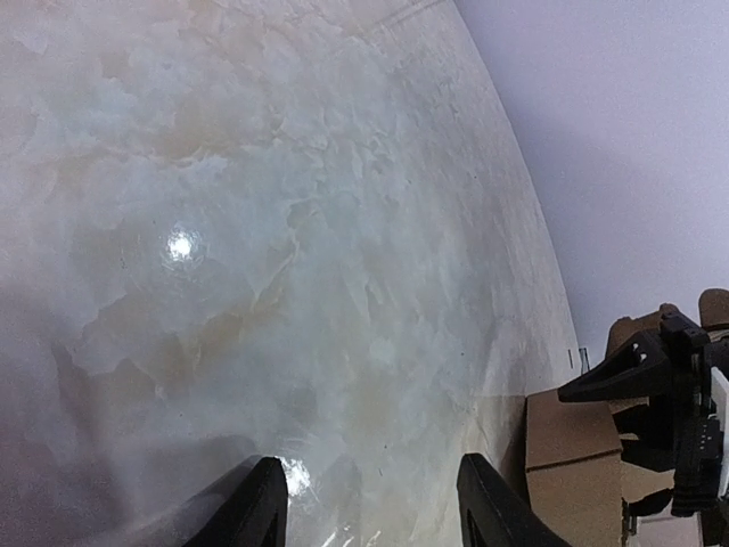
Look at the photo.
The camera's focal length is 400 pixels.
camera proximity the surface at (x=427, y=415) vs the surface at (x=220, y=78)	The surface at (x=220, y=78).
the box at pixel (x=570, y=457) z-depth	20.8 centimeters.
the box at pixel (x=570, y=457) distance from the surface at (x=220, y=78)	26.4 centimeters.
